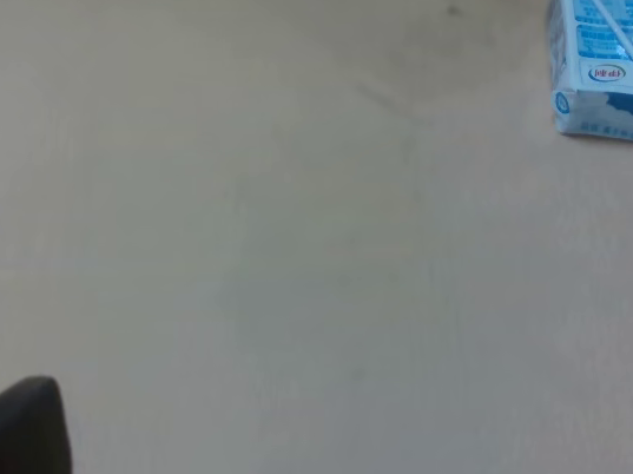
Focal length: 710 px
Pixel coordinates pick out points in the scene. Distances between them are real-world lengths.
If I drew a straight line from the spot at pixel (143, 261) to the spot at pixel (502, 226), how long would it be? Approx. 0.204 m.
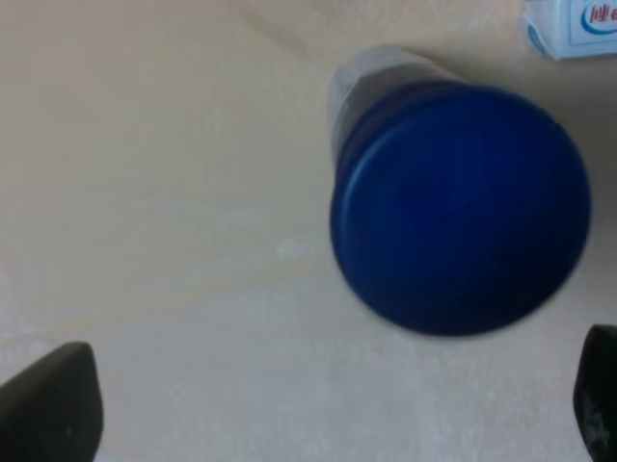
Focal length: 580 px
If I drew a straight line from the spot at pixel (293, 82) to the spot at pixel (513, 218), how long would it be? Approx. 0.183 m.
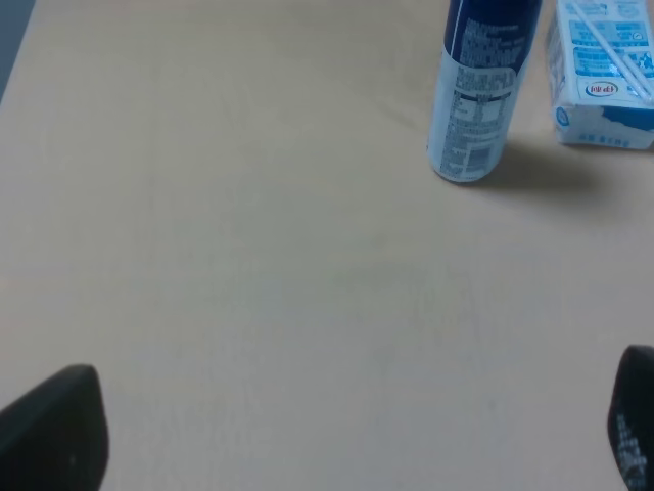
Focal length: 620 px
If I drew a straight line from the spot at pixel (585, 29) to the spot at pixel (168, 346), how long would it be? Approx. 0.351 m.
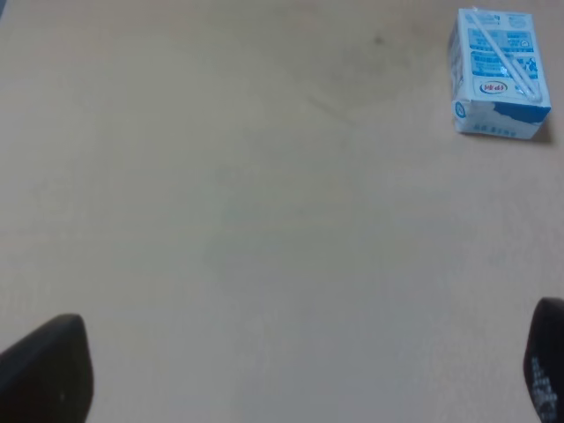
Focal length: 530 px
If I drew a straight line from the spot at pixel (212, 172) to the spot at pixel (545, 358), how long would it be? Approx. 0.341 m.
